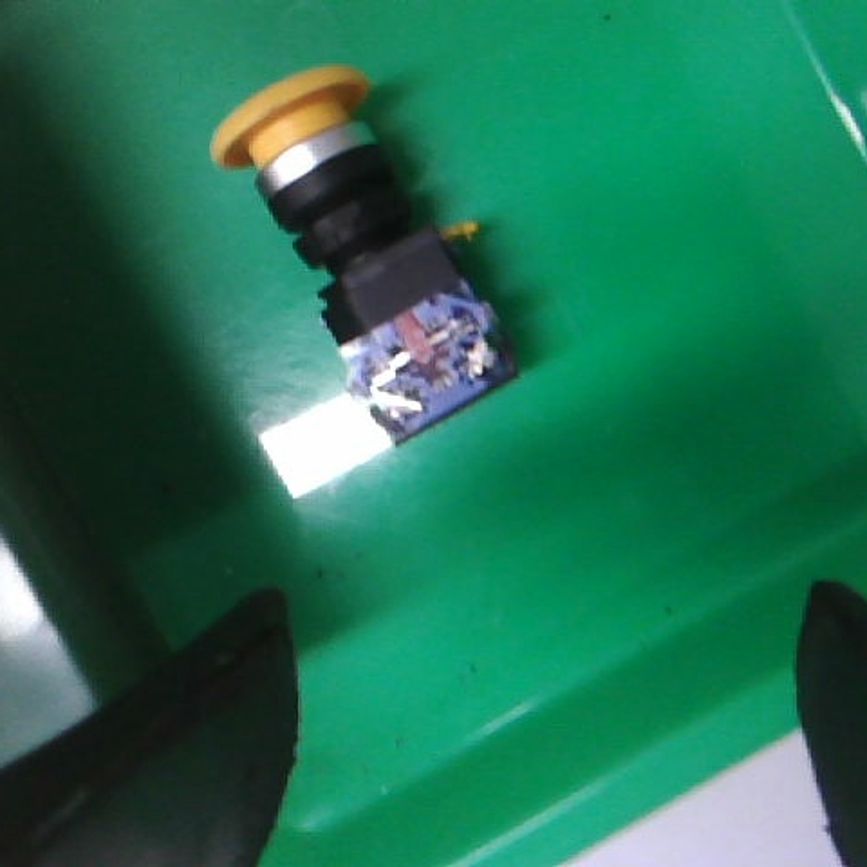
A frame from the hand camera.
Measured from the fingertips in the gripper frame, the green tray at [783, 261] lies 5.7 cm right, 2.7 cm up and 13.2 cm forward.
